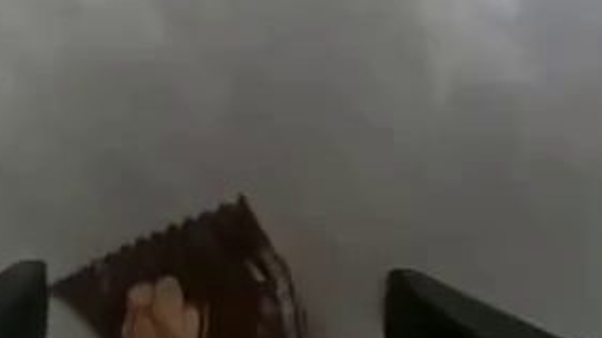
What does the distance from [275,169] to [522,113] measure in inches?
1.43

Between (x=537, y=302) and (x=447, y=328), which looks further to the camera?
(x=537, y=302)

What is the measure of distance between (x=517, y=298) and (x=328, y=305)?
0.094 ft

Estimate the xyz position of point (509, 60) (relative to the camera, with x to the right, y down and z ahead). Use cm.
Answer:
(2.9, -1.5, 10.6)

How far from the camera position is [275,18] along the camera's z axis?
10.4 centimetres

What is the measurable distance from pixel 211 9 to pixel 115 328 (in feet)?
0.180

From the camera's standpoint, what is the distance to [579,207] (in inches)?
4.41

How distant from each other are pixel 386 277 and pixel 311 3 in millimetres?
44

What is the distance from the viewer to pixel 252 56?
0.345 feet

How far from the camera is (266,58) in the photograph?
4.15 inches

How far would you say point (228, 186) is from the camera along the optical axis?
11.0 cm

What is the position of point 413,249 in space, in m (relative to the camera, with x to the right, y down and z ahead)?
(0.017, 0.013, 0.113)

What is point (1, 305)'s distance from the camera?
0.266ft

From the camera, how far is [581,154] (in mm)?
110

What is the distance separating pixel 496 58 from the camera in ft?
0.348

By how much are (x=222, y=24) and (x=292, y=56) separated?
12 mm

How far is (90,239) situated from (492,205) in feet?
0.209

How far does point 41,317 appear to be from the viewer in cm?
9.4

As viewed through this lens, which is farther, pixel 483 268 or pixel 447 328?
pixel 483 268

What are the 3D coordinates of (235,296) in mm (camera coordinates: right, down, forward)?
(-11, 20, 107)
